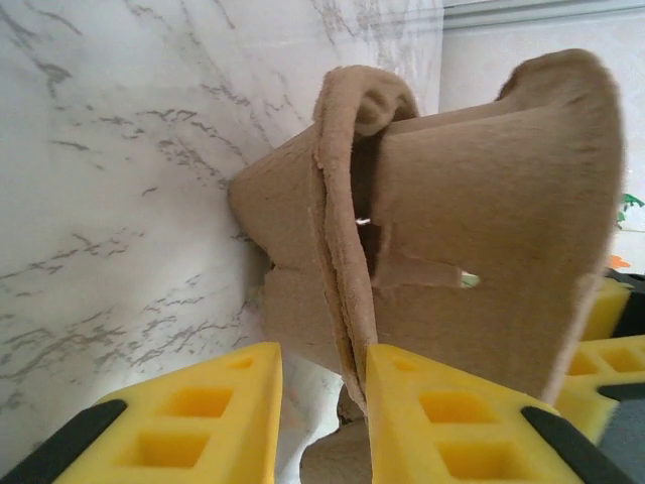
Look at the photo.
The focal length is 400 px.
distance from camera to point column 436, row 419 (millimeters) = 71
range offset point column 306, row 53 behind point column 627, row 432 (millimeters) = 68
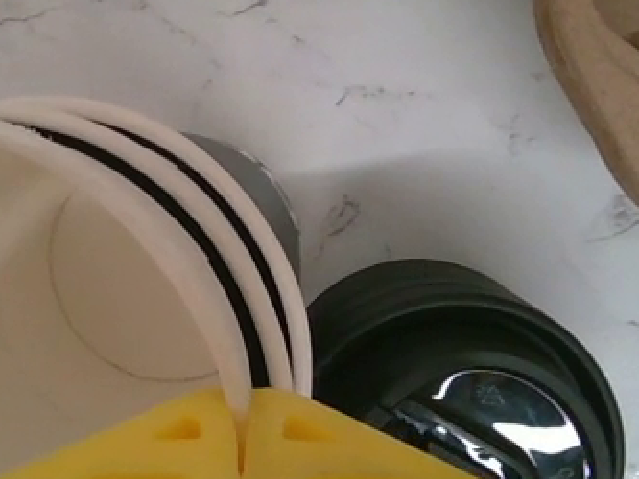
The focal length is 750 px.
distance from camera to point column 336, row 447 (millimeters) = 76
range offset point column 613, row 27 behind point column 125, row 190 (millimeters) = 132
